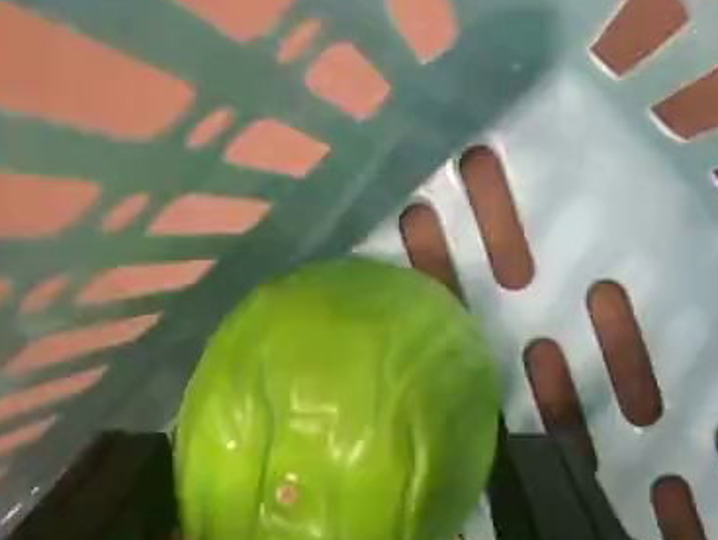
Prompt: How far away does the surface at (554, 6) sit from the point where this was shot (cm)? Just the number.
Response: 15.1

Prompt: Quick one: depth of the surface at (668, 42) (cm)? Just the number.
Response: 13.1

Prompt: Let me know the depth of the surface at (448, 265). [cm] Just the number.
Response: 19.7

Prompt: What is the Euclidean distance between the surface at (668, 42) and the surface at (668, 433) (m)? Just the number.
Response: 0.105

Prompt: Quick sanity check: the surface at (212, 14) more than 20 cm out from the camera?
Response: no

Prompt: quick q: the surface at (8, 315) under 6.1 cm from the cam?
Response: no

